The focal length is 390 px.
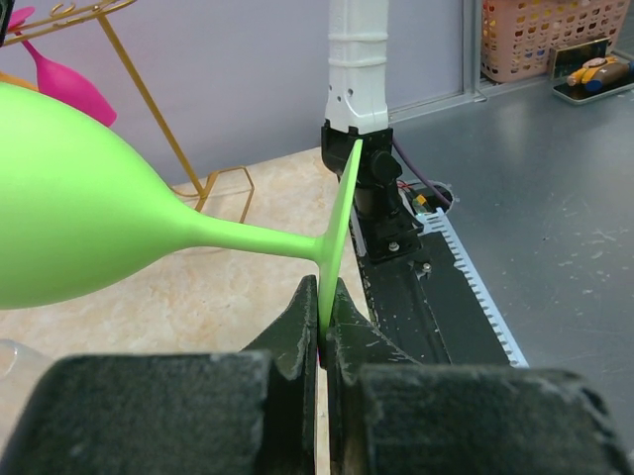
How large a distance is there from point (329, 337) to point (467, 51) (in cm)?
78.2

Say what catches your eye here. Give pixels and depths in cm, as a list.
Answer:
- bowl (79, 208): 11.0 cm
- rack (149, 99): 52.2 cm

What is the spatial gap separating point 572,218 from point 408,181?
0.23 m

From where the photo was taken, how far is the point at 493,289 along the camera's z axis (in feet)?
1.40

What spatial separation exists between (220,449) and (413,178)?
615 millimetres

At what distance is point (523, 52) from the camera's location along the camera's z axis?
0.71m

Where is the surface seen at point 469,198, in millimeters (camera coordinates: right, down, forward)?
(209, -57, 548)

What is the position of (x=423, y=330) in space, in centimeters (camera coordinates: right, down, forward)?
(10.9, 9.8, 41.4)

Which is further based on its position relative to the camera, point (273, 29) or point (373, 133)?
point (273, 29)

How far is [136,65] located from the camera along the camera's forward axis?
0.70 m

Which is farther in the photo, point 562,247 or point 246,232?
point 562,247

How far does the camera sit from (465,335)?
39.5 centimetres

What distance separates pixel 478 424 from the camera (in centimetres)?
3.1

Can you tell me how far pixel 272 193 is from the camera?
0.68 metres

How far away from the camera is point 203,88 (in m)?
0.73

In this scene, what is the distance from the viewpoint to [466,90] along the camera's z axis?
766 mm

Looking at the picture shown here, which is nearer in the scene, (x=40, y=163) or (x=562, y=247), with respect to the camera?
(x=40, y=163)

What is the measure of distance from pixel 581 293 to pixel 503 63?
0.52 metres
